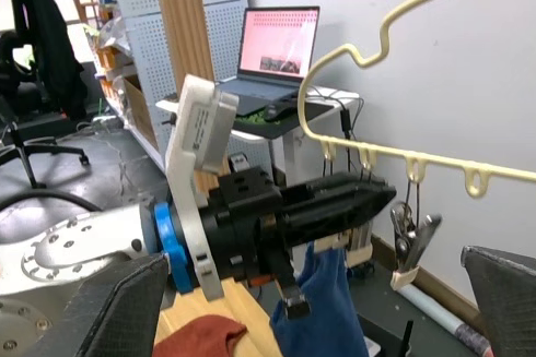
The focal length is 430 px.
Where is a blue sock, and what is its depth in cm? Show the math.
Position in the image: (325, 341)
Edges: (280, 347), (361, 328)
Span in the image = sqrt((361 - 280)**2 + (347 - 328)**2) = 83 px
Physical span ~ 6.9 cm
Distance = focal length * physical span / span in the image = 430 * 6.9 / 83 = 35.7 cm
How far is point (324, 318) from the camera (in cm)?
31.7
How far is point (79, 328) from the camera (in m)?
0.069
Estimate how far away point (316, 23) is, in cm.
131.6
